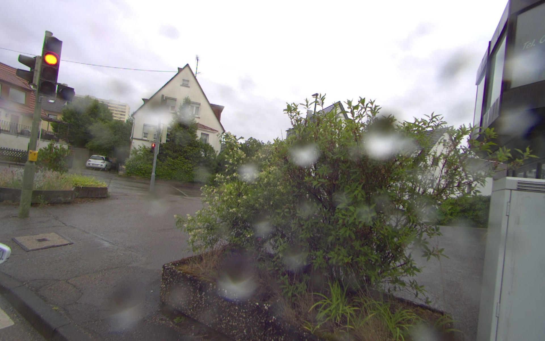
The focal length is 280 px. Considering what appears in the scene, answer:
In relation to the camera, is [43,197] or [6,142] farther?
[6,142]

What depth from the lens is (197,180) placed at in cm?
2474

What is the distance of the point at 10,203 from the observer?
6.30 m

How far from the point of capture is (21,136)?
24.7 metres

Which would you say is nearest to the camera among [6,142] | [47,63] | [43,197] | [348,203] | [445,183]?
[348,203]

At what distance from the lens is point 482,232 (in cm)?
926

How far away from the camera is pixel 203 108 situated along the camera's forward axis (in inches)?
1095

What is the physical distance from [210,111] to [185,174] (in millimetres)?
7241

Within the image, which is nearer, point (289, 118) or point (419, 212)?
point (419, 212)

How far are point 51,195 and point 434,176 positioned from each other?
7.97m

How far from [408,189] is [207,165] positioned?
24467mm

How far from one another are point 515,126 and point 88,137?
1693 inches

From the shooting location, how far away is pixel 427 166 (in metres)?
2.41

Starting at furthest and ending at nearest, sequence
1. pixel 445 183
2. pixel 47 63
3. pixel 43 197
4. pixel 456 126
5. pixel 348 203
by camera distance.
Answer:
pixel 43 197
pixel 47 63
pixel 456 126
pixel 445 183
pixel 348 203

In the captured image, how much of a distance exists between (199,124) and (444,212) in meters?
25.3

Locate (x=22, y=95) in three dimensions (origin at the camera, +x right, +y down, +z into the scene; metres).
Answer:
(-25.33, -8.03, 28.25)

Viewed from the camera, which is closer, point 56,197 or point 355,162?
point 355,162

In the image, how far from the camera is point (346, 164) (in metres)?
2.09

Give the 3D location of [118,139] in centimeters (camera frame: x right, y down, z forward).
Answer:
(-1625, -383, 2929)

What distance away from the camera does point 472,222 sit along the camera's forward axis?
38.7ft

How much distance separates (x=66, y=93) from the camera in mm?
5513

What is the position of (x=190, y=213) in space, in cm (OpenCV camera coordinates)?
(-236, 96, 796)

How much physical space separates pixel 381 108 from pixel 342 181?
25.4 inches
